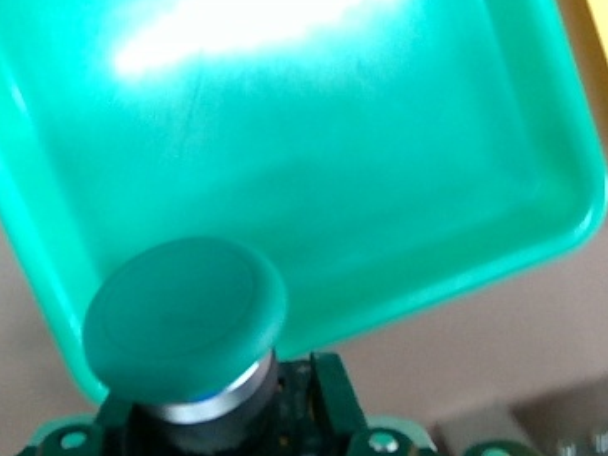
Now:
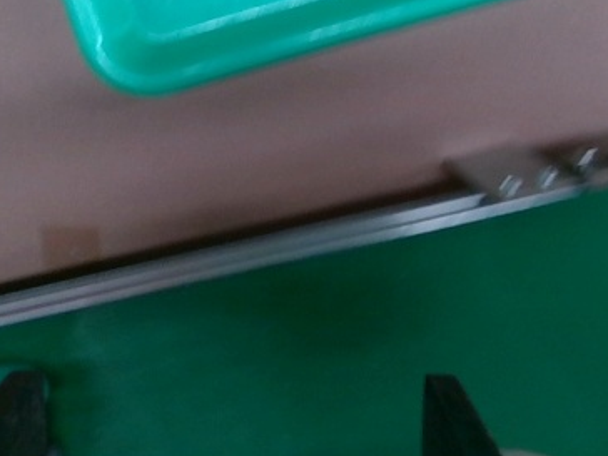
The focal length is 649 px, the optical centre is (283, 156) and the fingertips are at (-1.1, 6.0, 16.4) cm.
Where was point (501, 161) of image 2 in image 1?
[487, 435]
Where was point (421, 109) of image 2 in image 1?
[408, 378]
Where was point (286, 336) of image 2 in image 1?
out of view
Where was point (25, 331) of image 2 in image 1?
out of view
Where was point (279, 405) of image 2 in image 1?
out of view
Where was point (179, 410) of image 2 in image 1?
out of view
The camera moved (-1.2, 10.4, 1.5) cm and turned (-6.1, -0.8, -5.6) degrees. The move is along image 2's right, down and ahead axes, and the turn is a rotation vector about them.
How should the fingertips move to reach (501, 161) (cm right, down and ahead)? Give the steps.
In image 1: (487, 435)
Lens distortion: small
Corrected for the turn = (487, 435) rotated by (6.1, 0.8, 5.6) degrees = (465, 375)
Disparity in y = 375 - 161 = 214 px
Pixels from centre = 375 - 156 = 219 px
Depth = (focal length * move down - pixels from centre * move ahead) / disparity = (649 * 10.4 - 219 * 1.5) / 214 = (6749.6 - 328.5) / 214 = 6421.1 / 214 = 30.0 cm
Right of the camera = (x - centre x) * depth / focal length = (501 - 283) * 30.0 / 649 = 10.1 cm
Down from the camera = (y - centre y) * depth / focal length = (161 - 156) * 30.0 / 649 = 0.2 cm
Offset = (right, down, depth) - fingertips = (10.1, 0.2, 30.0) - (-1.1, 6.0, 16.4) = (11.2, -5.8, 13.6) cm
Would closing now pinch that exact spot? no
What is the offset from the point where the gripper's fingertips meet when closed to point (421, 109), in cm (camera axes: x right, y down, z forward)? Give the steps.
In image 1: (408, 378)
Lens distortion: small
Corrected for the turn = (408, 378) rotated by (6.1, 0.8, 5.6) degrees = (395, 315)
Disparity in y = 315 - 109 = 206 px
Pixels from centre = 315 - 156 = 159 px
Depth = (focal length * move down - pixels from centre * move ahead) / disparity = (649 * 10.4 - 159 * 1.5) / 206 = (6749.6 - 238.5) / 206 = 6511.1 / 206 = 31.6 cm
Right of the camera = (x - centre x) * depth / focal length = (421 - 283) * 31.6 / 649 = 6.7 cm
Down from the camera = (y - centre y) * depth / focal length = (109 - 156) * 31.6 / 649 = -2.3 cm
Offset = (right, down, depth) - fingertips = (6.7, -2.3, 31.6) - (-1.1, 6.0, 16.4) = (7.8, -8.3, 15.2) cm
Would closing now pinch that exact spot? no
